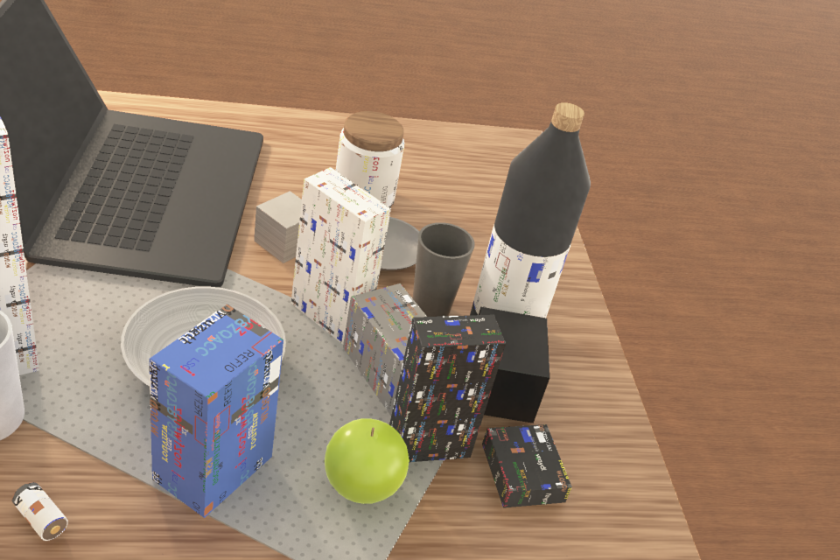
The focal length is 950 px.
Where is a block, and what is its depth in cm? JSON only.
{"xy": [278, 226], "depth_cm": 115.7}
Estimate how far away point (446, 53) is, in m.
3.55
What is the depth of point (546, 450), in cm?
98.4
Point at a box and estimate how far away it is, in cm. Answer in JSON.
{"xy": [337, 248], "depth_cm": 102.2}
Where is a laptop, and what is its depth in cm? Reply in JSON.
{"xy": [113, 168], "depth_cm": 125.0}
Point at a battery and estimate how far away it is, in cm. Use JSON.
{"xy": [39, 511], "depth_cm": 83.5}
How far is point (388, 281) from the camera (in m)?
1.19
